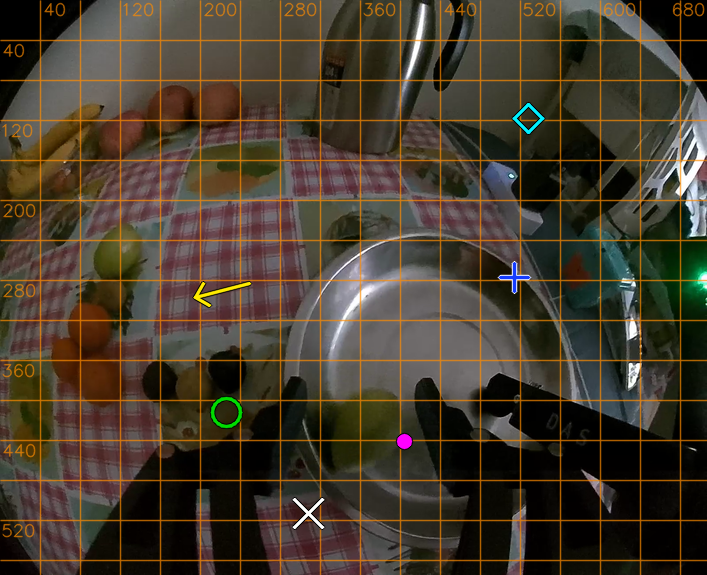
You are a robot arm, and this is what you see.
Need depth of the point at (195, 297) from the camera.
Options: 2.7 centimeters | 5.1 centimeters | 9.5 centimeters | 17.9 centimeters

17.9 centimeters

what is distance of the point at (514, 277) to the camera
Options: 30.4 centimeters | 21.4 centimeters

21.4 centimeters

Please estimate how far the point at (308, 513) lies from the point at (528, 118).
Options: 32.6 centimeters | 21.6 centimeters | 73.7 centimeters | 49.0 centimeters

73.7 centimeters

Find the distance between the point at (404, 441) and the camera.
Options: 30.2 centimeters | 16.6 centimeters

16.6 centimeters

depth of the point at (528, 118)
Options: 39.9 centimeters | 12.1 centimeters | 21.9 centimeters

39.9 centimeters

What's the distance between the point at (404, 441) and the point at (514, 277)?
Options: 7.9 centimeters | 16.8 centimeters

16.8 centimeters

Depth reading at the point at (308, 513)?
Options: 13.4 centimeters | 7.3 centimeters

13.4 centimeters

